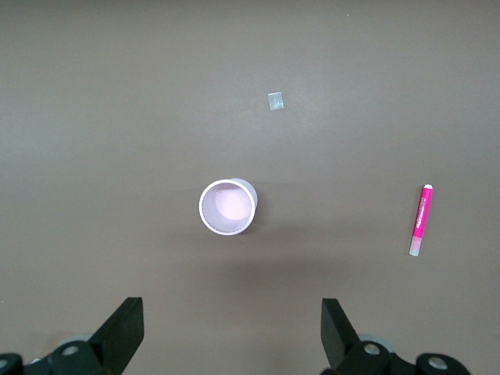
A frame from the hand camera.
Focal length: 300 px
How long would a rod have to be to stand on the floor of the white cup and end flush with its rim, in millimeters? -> 90
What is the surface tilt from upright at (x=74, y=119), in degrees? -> 90
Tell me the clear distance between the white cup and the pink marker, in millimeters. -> 291
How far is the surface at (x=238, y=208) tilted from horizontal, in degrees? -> 3
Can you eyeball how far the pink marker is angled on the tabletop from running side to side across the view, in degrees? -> 82
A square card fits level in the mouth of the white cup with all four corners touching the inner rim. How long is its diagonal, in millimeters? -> 81
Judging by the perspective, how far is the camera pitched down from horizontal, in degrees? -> 82
